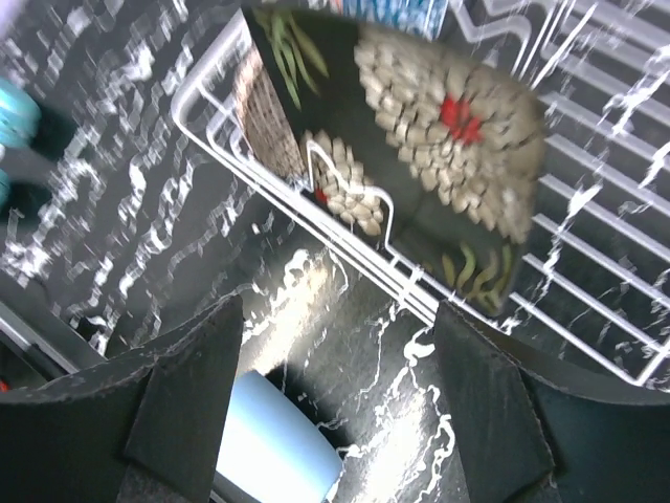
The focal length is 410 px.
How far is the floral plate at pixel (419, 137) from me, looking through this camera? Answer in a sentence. I'd say 23.8 centimetres.
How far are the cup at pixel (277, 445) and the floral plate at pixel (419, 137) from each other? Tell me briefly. Looks like 23.7 centimetres.
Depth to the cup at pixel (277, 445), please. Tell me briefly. Estimated at 30.2 centimetres.
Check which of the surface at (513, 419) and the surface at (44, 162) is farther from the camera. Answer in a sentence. I think the surface at (44, 162).
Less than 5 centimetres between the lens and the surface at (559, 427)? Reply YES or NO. NO.
